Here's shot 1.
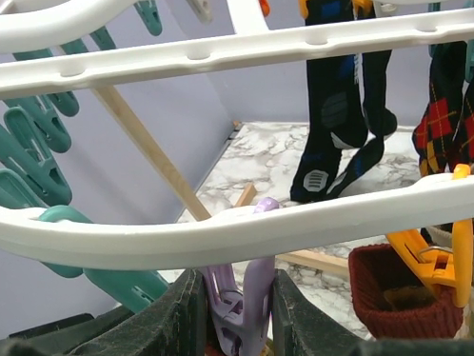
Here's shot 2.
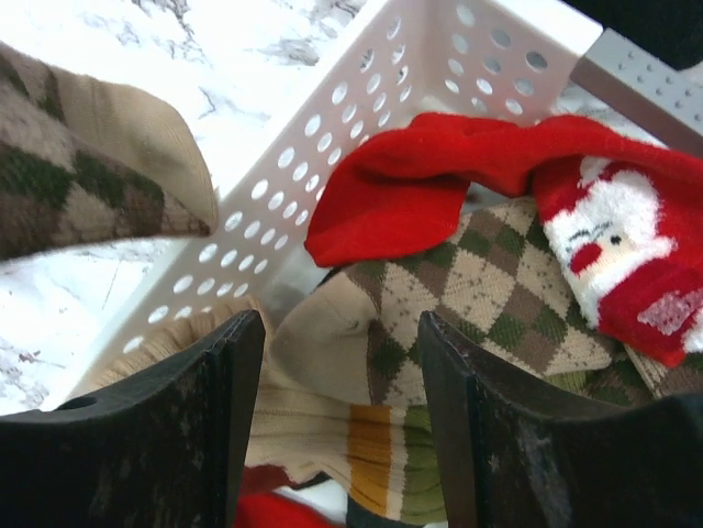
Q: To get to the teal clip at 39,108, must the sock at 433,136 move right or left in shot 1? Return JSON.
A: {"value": "left"}
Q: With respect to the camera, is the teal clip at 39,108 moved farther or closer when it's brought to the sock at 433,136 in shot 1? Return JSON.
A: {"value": "farther"}
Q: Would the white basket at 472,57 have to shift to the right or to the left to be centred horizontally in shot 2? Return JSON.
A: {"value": "left"}
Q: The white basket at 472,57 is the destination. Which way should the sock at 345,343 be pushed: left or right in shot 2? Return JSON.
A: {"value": "right"}
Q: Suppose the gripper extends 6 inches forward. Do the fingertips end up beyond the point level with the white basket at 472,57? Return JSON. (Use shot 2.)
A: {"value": true}
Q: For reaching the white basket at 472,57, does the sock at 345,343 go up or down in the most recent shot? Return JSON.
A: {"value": "up"}
